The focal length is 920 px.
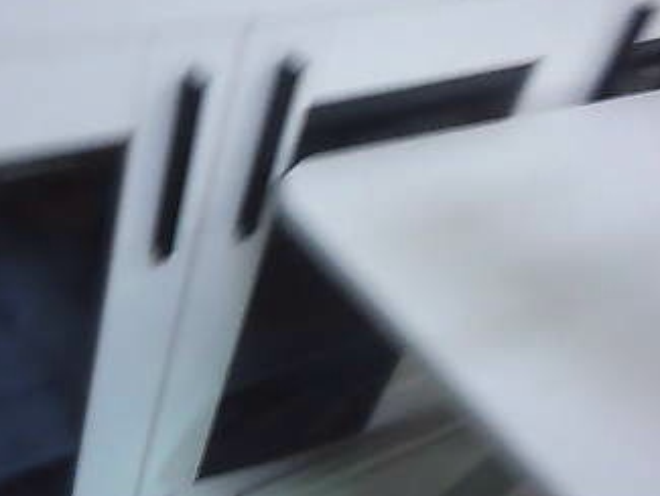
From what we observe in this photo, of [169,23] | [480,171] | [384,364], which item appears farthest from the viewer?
[384,364]

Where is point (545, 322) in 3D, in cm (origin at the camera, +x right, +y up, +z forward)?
(13.7, -4.7, 60.0)

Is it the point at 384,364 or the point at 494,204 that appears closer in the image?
the point at 494,204

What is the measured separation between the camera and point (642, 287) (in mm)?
659

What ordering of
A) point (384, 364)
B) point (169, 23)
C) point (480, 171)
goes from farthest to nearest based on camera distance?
1. point (384, 364)
2. point (480, 171)
3. point (169, 23)

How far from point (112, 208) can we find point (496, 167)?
30.8 cm

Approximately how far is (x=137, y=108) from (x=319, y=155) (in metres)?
0.19

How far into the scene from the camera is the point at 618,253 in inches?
26.94

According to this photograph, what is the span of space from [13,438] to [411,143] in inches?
15.33

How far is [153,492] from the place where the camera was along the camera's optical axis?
88.6 cm

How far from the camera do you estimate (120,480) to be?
0.83m

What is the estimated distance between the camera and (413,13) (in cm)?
67.5

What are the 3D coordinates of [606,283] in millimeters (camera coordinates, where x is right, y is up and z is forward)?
(189, -24, 650)

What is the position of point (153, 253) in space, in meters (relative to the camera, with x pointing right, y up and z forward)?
(-0.127, -0.004, 0.655)

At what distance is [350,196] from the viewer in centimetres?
65.5

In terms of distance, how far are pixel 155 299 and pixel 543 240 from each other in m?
0.29

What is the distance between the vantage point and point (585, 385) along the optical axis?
0.56 metres

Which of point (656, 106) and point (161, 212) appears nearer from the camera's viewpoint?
point (161, 212)

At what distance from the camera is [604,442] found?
53.0 cm

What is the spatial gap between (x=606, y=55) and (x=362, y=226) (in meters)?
0.41

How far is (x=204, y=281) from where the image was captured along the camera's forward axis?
71.6 centimetres

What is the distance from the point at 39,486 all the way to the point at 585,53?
25.50 inches

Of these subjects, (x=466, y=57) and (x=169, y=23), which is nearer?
(x=169, y=23)
